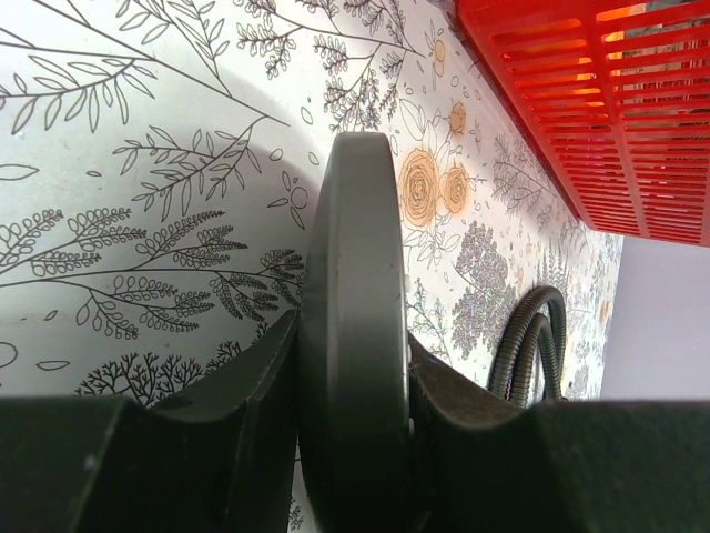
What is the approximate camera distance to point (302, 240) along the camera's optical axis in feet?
0.528

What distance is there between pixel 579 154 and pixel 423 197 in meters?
0.171

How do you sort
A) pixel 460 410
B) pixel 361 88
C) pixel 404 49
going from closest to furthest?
pixel 460 410 < pixel 361 88 < pixel 404 49

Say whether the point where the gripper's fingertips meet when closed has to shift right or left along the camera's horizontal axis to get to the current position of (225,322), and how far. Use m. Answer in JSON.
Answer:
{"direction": "left", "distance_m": 0.037}

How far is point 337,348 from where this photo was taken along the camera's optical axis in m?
0.077

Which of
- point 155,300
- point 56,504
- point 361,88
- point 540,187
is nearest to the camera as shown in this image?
point 56,504

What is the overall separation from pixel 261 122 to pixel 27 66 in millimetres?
64

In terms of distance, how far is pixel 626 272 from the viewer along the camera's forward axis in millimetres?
811

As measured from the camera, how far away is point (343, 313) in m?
0.078

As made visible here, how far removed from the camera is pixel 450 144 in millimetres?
241

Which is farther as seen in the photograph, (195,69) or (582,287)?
(582,287)

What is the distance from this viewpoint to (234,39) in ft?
0.427

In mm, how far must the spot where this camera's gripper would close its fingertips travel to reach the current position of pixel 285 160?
59

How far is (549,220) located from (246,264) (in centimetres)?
34.8

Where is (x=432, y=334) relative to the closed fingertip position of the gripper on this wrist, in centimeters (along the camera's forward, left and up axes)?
(9.9, -5.0, -1.9)

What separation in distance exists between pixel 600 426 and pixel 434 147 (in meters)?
0.211

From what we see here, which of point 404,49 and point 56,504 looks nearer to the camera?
point 56,504

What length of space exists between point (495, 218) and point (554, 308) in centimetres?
17.9

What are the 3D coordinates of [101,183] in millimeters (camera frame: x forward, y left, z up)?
(106, 60, 21)

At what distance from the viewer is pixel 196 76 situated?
0.401 feet

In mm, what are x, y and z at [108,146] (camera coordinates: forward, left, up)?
(106, 59, 31)

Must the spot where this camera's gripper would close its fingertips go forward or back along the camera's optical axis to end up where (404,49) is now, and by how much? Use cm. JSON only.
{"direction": "forward", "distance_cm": 4.8}

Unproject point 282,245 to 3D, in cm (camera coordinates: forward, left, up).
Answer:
(15.4, 2.3, 0.9)

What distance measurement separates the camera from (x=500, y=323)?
0.332m

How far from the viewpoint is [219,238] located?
0.438 ft

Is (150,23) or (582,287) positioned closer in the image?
(150,23)

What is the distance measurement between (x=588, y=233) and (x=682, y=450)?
58.9 cm
